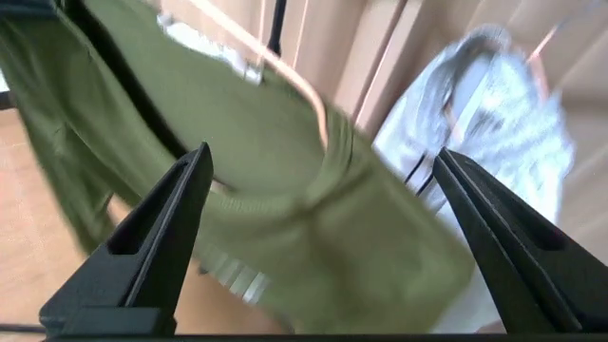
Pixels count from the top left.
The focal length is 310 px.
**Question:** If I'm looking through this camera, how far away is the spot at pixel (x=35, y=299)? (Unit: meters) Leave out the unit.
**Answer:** 0.980

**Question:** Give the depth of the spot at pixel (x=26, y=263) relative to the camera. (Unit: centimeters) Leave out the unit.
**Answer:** 104.3

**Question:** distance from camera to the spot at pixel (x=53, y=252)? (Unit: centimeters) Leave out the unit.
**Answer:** 107.7

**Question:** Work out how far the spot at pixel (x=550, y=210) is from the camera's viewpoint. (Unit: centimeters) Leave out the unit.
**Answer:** 26.4

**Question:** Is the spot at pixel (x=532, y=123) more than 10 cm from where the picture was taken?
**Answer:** yep

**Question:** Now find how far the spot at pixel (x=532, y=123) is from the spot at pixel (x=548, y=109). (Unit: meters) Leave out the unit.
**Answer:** 0.017

